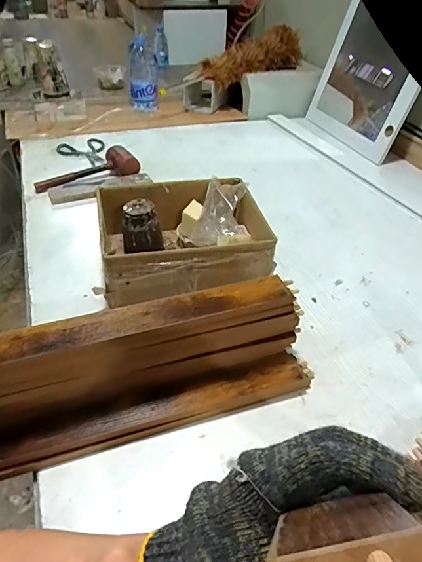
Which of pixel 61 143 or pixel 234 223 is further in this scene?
pixel 61 143

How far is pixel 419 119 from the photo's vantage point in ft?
4.401

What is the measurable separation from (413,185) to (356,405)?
0.869m

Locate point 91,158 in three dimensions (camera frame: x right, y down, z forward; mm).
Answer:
(-353, -361, 1251)

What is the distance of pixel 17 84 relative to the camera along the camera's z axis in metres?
1.732

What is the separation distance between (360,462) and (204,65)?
62.15 inches

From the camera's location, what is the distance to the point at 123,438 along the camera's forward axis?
1.920 ft

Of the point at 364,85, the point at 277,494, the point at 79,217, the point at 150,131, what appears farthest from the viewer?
the point at 364,85

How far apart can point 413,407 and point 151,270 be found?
475mm

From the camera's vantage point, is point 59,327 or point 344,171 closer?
point 59,327

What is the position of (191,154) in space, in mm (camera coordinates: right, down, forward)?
(-61, -388, 1303)

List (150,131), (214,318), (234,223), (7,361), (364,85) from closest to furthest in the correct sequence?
(7,361) < (214,318) < (234,223) < (150,131) < (364,85)

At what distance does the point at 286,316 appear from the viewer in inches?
24.71

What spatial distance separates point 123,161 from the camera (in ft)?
3.822

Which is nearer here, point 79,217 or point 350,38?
point 79,217

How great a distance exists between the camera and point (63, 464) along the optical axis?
0.562m

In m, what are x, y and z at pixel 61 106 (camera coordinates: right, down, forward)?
(-0.508, -0.595, 1.444)

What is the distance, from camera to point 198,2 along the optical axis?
7.156 ft

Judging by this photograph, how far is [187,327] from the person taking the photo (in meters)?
0.576

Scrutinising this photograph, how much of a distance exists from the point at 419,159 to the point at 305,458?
4.549 feet

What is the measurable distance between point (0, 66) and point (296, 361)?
169.2cm

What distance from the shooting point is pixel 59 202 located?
1.058 meters

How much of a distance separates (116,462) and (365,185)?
1024 mm
